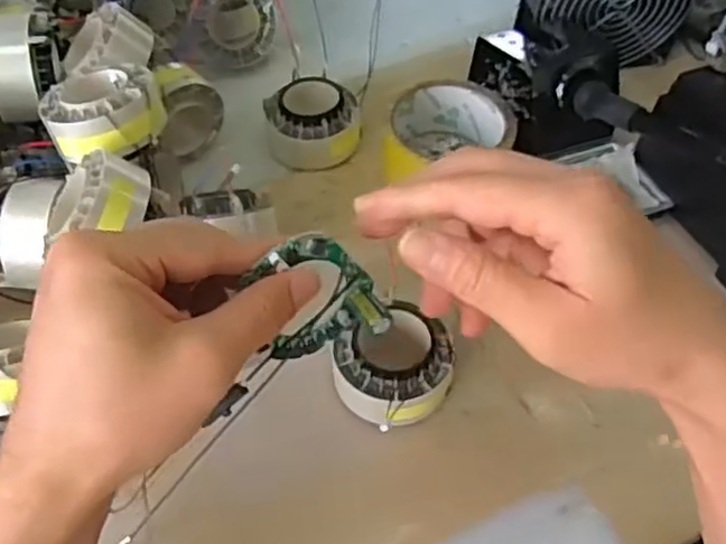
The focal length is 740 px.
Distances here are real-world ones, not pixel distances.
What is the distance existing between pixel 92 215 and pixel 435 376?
19.5 cm

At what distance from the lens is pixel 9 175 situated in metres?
0.425

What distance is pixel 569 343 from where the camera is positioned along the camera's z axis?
274 millimetres

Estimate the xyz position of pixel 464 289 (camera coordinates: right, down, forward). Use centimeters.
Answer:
(3.9, 0.7, 28.6)

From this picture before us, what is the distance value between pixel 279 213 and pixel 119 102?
0.139 meters

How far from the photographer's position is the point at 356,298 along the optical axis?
0.328m

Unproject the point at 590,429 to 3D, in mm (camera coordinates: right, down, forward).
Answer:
(125, 87, 410)

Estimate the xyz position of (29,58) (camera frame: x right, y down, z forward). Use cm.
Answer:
(-20.4, -13.0, 44.4)

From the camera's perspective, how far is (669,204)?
49.1cm

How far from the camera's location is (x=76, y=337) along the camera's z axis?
0.242 meters

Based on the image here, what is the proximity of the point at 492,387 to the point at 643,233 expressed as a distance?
0.543ft

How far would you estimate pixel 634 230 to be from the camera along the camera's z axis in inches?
10.74

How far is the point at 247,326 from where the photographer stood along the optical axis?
270 millimetres

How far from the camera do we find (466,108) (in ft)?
1.730

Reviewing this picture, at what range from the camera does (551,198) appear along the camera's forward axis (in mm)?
279
